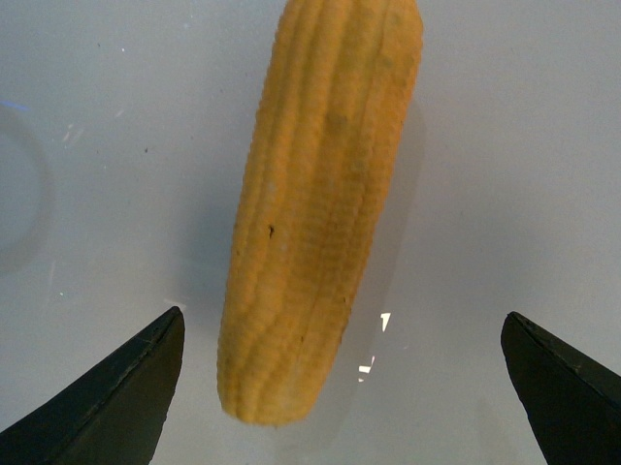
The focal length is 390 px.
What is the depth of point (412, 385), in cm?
17.1
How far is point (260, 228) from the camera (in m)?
0.12
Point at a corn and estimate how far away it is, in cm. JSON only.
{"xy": [343, 67], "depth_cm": 11.0}
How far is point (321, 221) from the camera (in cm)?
11.4
